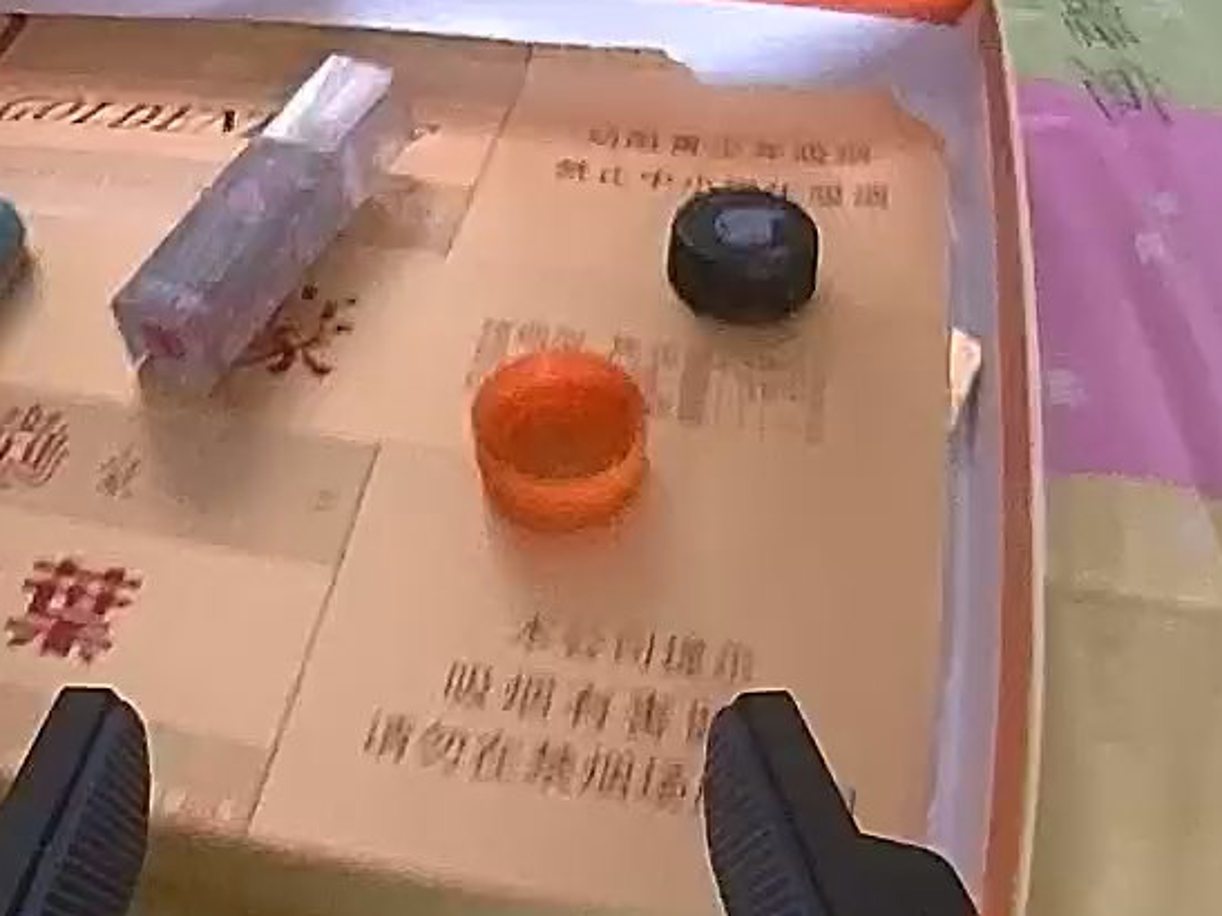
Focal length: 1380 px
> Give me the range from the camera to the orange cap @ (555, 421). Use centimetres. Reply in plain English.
Maybe 23.7 centimeters.
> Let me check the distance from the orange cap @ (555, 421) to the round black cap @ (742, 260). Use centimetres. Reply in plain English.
~5.3 centimeters
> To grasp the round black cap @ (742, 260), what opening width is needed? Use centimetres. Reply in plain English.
I'd say 2.9 centimeters.
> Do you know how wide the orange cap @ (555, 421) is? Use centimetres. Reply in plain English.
Around 2.9 centimeters across.
